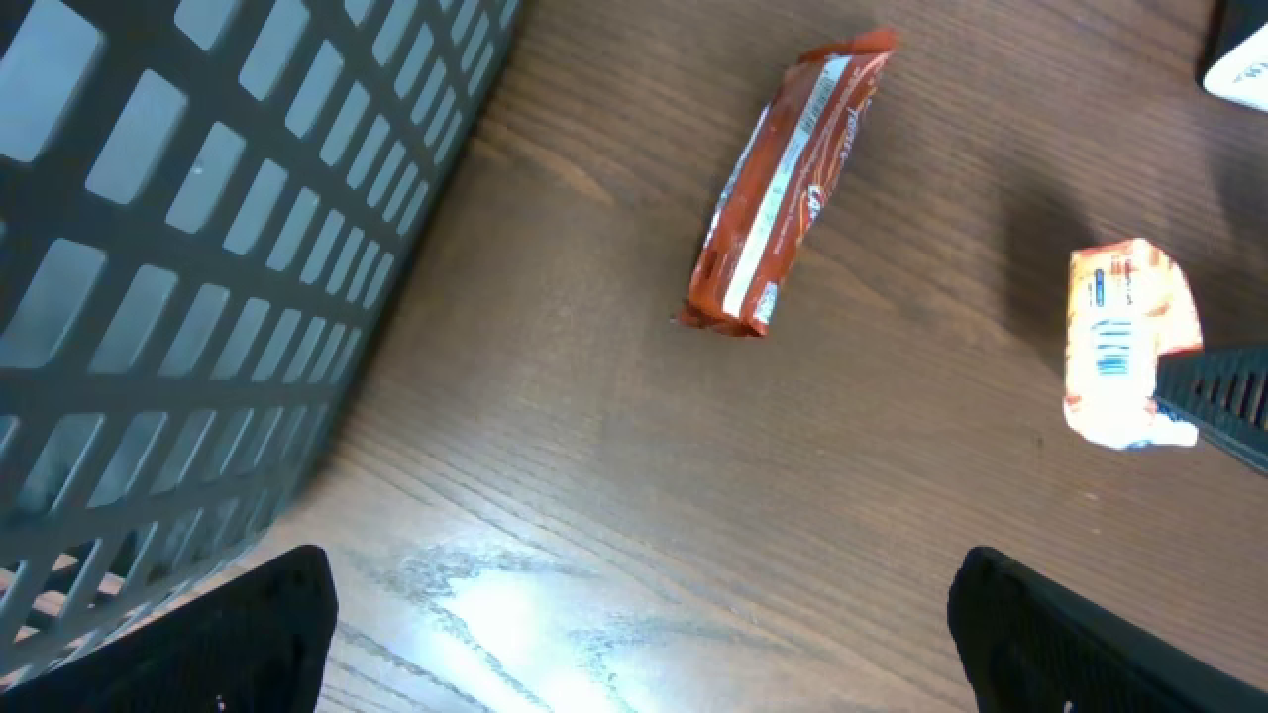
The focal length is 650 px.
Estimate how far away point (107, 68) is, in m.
0.113
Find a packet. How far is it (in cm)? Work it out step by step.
Location: (781, 185)
Endpoints: (713, 327), (848, 43)
Size in pixels = √((848 - 713)² + (327 - 43)²) = 314 px
Physical size ≈ 16.3 cm
Depth = focal length × physical size / size in pixels = 650 × 16.3 / 314 = 33.7 cm
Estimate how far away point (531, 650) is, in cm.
32.1
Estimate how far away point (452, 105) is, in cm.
27.9
